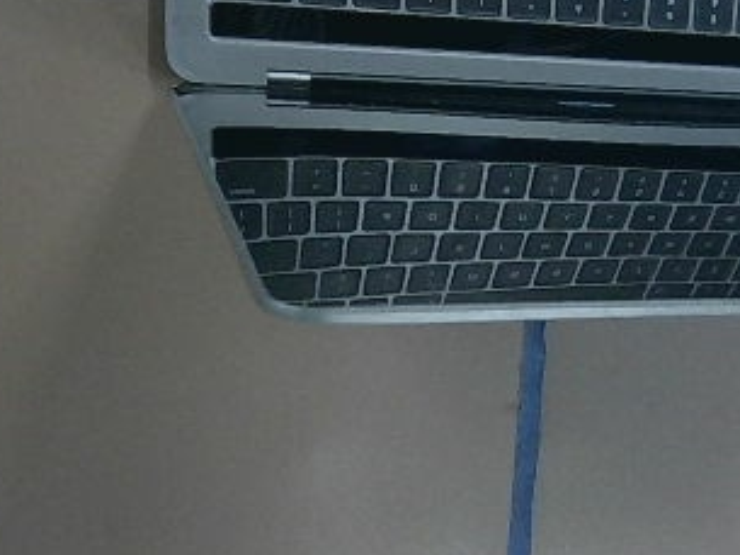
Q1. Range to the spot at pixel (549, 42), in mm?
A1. 409 millimetres.

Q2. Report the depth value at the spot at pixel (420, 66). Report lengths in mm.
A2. 398 millimetres.

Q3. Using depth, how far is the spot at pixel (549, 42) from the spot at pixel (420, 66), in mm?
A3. 50 millimetres.

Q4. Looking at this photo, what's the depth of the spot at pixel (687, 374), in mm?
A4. 456 millimetres.

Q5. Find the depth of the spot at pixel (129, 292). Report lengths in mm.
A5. 394 millimetres.

